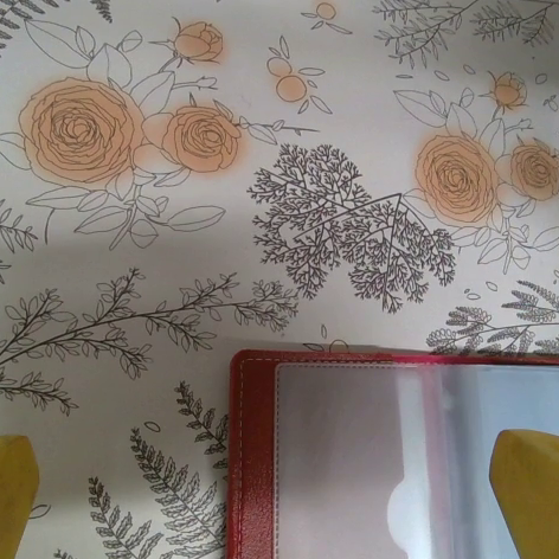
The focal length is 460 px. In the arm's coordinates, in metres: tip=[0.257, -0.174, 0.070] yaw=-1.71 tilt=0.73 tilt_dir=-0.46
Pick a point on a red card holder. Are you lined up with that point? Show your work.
Red card holder: pixel (257, 405)
Spot straight below the gripper: (215, 433)
Gap right in the picture ≈ 0.012 m
Gap up in the picture ≈ 0.008 m
Picture right, in the arm's axes = (cos(yaw), sin(yaw)) = (cos(-1.71), sin(-1.71)) = (-0.139, -0.990)
Picture up, in the arm's axes = (-sin(yaw), cos(yaw)) = (0.990, -0.139)
Move = gap right · picture right + gap up · picture up = 0.012 · (-0.139, -0.990) + 0.008 · (0.990, -0.139) = (0.006, -0.013) m
New position = tip + move = (0.257, -0.174) + (0.006, -0.013) = (0.263, -0.187) m
Length of the move = √(0.006² + (-0.013)²) = 0.014 m
Lined up (within 0.02 m)? 0.014 < 0.02, so yes
